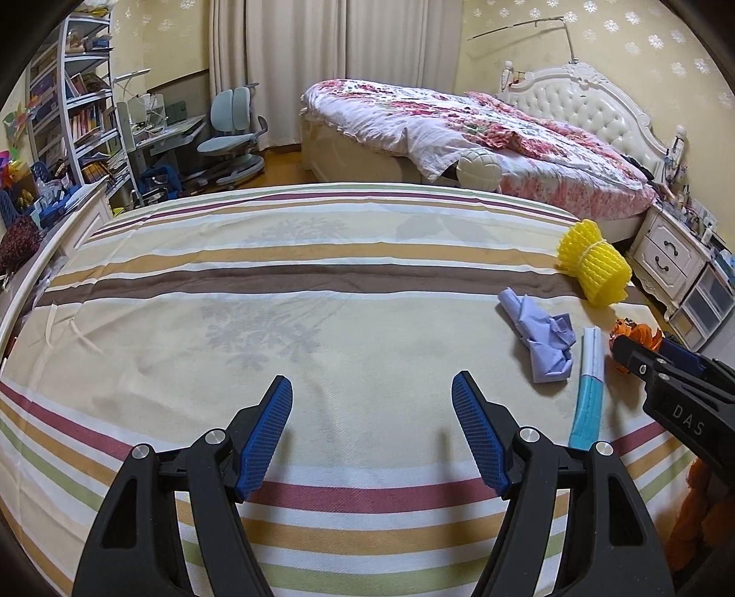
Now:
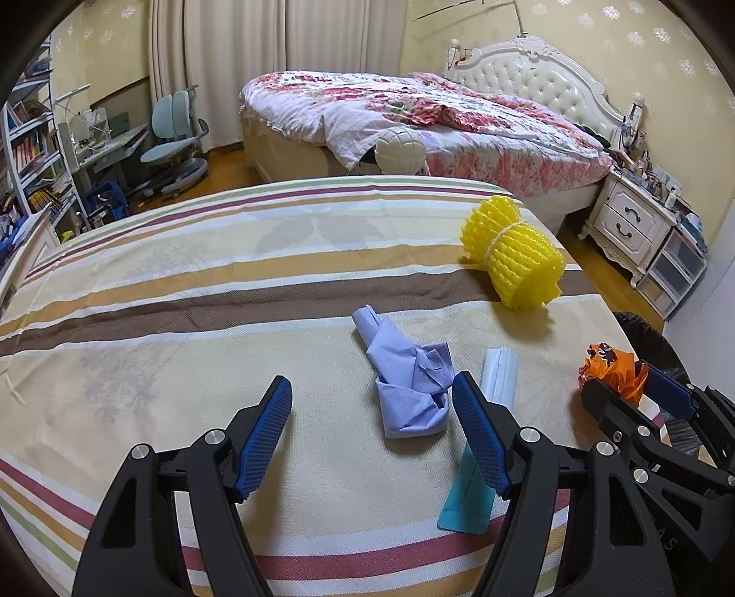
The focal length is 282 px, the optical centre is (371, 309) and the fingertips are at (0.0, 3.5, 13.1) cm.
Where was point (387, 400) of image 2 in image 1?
[537, 353]
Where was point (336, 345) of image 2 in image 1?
[485, 314]
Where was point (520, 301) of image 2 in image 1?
[600, 299]
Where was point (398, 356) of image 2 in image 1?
[539, 322]
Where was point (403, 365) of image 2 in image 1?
[543, 329]
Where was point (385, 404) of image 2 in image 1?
[535, 356]
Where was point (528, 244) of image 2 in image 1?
[609, 256]
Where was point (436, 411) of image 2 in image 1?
[565, 362]
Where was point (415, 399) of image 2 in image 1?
[553, 353]
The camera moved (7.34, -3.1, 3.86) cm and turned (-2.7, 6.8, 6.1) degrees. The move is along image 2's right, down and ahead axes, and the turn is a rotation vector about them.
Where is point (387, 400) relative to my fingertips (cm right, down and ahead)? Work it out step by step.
Same point in image 1: (537, 353)
Lens distortion: too large to triangulate
Depth by eye ≈ 11.3 cm
Right of the camera ≈ 0.7 cm
Down from the camera ≈ 3.8 cm
From the fingertips = (right, down, depth) − fingertips = (0.7, 3.8, 11.3) − (0.0, 3.5, 13.1) = (0.7, 0.3, -1.8) cm
Between the fingers? yes
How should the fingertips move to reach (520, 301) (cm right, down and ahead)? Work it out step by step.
Same point in image 1: (600, 299)
Lens distortion: too large to triangulate
Depth by eye ≈ 15.6 cm
Right of the camera ≈ 9.2 cm
Down from the camera ≈ -0.5 cm
From the fingertips = (right, down, depth) − fingertips = (9.2, -0.5, 15.6) − (0.0, 3.5, 13.1) = (9.2, -4.0, 2.5) cm
Between the fingers? no
